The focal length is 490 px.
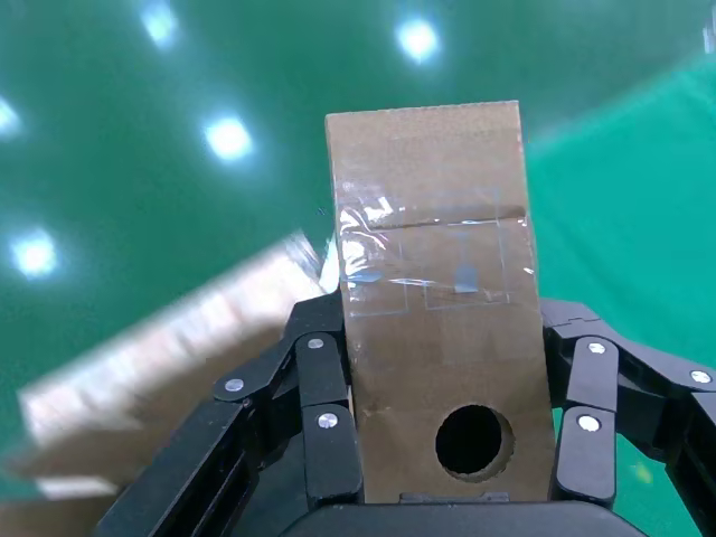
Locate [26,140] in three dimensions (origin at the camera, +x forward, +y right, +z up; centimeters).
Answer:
(73.7, -47.7, 18.5)

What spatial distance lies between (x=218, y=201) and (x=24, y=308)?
0.927 feet

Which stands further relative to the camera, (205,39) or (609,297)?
(205,39)

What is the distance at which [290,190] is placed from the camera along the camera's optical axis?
649mm

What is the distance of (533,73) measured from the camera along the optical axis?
2.130ft

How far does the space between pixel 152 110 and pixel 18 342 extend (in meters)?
0.357

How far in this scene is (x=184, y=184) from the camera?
67.9cm

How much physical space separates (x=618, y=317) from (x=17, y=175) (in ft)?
2.676

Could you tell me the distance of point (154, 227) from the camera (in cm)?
66.8

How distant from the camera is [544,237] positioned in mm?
572

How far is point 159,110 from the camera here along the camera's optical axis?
72.1 centimetres

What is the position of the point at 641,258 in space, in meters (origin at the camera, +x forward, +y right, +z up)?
(0.537, 0.328, 0.011)

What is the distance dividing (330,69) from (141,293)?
0.398 meters

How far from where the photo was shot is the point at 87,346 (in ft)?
2.058

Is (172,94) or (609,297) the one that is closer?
(609,297)

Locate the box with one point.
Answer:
(434, 302)

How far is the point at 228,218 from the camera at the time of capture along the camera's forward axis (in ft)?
2.143
